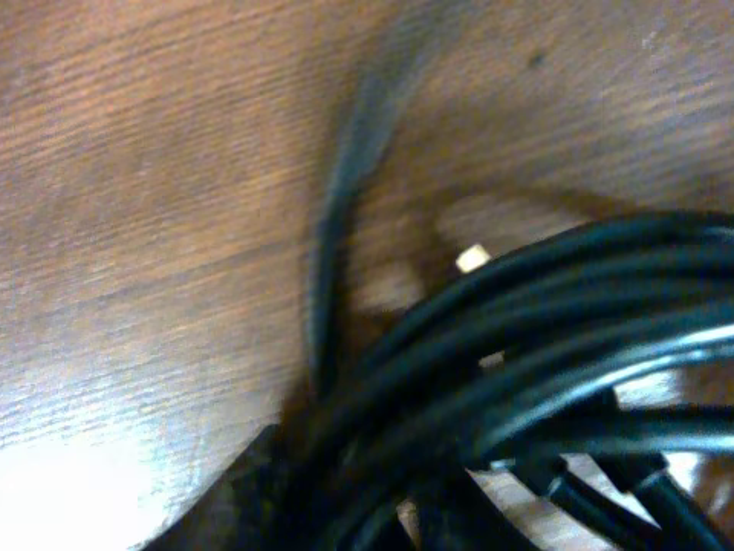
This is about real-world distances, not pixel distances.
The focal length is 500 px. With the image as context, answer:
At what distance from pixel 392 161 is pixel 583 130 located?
1.38 inches

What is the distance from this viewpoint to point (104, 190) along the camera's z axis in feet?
0.297

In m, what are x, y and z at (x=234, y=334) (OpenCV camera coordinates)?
(-0.026, 0.011, 0.096)

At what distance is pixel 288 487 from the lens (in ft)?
0.265

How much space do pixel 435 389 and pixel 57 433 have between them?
0.077 meters

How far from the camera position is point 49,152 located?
0.089 meters

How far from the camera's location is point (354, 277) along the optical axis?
3.70 inches

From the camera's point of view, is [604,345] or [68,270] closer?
[604,345]

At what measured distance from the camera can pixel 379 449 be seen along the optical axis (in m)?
0.073

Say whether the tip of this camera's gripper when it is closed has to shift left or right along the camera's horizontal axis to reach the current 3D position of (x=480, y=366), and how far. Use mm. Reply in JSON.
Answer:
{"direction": "right", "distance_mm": 20}

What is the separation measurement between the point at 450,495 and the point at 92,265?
7.5cm

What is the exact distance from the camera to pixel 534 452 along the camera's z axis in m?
0.074

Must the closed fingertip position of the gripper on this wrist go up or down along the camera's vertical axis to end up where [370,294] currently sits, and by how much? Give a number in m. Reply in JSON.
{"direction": "up", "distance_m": 0.030}

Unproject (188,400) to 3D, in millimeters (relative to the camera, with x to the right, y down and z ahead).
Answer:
(-35, 25, 98)

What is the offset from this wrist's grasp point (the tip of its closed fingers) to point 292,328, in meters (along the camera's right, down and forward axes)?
(-0.012, -0.024, 0.001)

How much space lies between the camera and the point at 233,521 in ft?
0.198

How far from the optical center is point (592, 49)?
88 millimetres

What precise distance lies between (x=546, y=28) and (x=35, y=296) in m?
0.106

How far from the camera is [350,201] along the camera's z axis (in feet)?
0.301

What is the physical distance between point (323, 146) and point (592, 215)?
51mm

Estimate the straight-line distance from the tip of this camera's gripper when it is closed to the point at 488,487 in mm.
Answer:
30

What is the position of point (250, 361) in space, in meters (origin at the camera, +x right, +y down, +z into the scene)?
(-0.023, 0.017, 0.097)

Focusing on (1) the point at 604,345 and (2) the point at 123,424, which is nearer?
(1) the point at 604,345

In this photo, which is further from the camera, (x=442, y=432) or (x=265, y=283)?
(x=265, y=283)

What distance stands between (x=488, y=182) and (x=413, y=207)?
14mm
